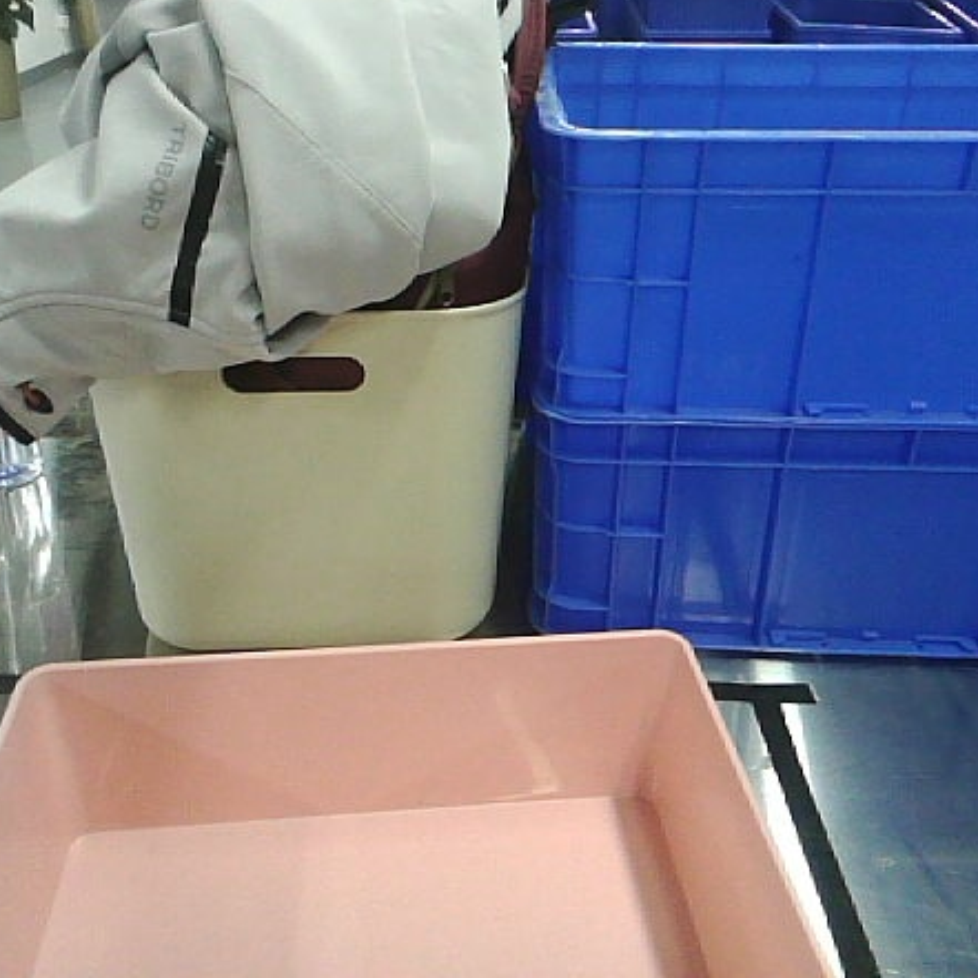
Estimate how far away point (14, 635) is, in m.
0.716
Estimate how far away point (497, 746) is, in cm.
55.8
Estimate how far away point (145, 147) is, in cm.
46.8
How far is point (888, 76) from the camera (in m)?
0.825
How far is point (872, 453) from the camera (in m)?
0.630
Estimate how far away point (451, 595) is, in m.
0.665
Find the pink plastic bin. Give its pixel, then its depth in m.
(584, 797), 0.574 m
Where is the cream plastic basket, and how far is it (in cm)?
(347, 484), 62.6 cm
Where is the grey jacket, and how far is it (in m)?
(269, 129), 0.459 m
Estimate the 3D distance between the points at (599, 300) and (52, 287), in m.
0.279
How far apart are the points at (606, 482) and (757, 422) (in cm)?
9.2
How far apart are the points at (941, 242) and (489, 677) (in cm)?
32.8
